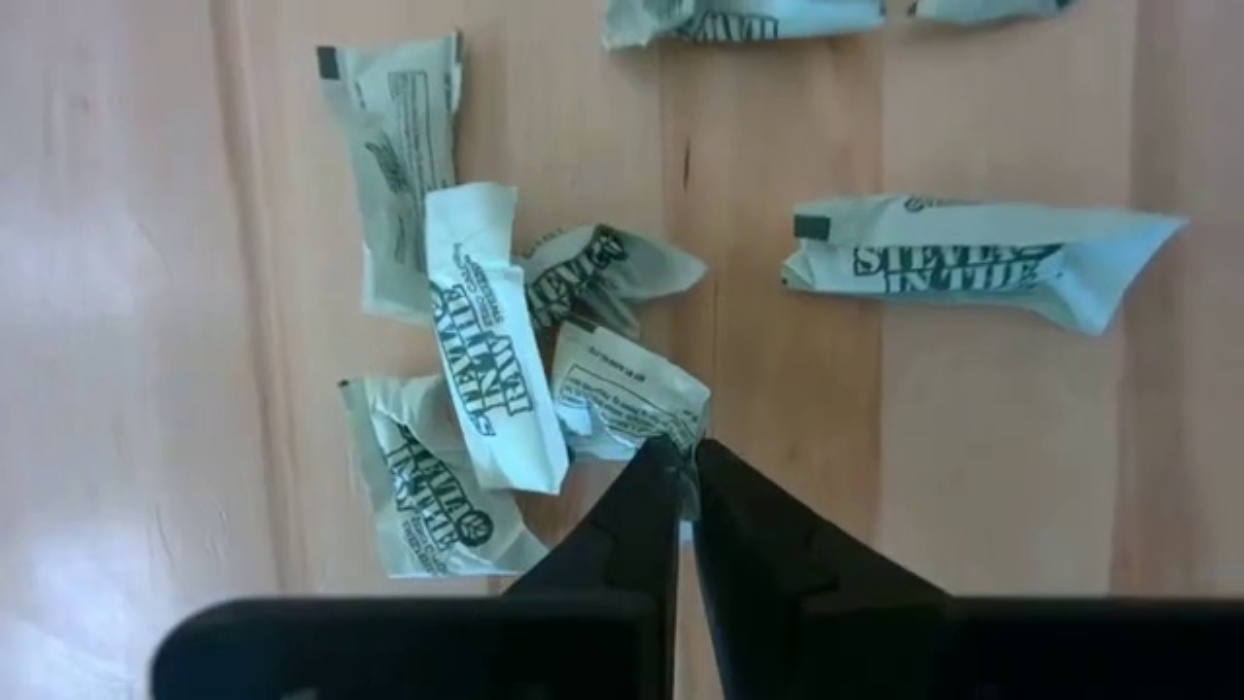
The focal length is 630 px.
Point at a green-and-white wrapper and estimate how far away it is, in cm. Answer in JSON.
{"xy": [1052, 261], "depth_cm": 11.1}
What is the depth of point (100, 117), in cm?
15.9
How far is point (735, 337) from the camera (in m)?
0.141
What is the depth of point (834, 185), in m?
0.136
